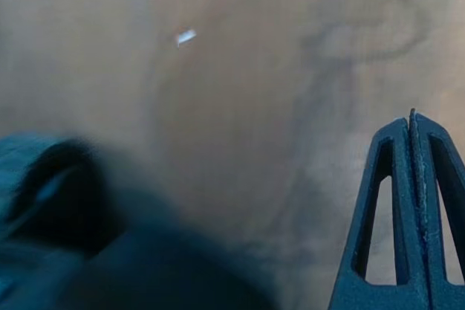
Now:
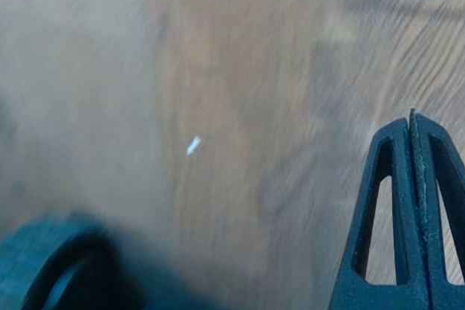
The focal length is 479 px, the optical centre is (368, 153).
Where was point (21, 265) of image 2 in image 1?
[11, 160]
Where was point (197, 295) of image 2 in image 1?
[186, 223]
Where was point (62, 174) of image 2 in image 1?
[51, 89]
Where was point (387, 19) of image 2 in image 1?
out of view
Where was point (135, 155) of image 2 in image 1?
[127, 56]
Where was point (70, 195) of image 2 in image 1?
[58, 113]
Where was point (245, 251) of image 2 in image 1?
[236, 159]
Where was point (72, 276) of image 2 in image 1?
[62, 180]
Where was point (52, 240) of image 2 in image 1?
[42, 144]
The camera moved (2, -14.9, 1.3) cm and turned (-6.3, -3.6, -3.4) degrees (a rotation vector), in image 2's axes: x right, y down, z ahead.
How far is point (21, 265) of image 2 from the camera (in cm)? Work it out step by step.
Same point in image 1: (11, 160)
Lens distortion: small
Corrected for the turn = (11, 160) rotated by (6.3, 3.6, 3.4) degrees = (55, 88)
Shift in y = 88 - 265 = -177 px
Pixels from centre = 88 - 153 = -65 px
Depth = (focal length * move down - pixels from centre * move ahead) / shift = (479 * (-14.9) - (-65) * 1.3) / (-177) = (-7137.1 - (-84.5)) / (-177) = -7052.6 / (-177) = 39.8 cm
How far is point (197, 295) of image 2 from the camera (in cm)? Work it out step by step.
Same point in image 1: (186, 223)
Lens distortion: small
Corrected for the turn = (186, 223) rotated by (6.3, 3.6, 3.4) degrees = (219, 159)
Shift in y = 159 - 295 = -136 px
Pixels from centre = 159 - 153 = 6 px
Depth = (focal length * move down - pixels from centre * move ahead) / shift = (479 * (-14.9) - 6 * 1.3) / (-136) = (-7137.1 - 7.8) / (-136) = -7144.9 / (-136) = 52.5 cm
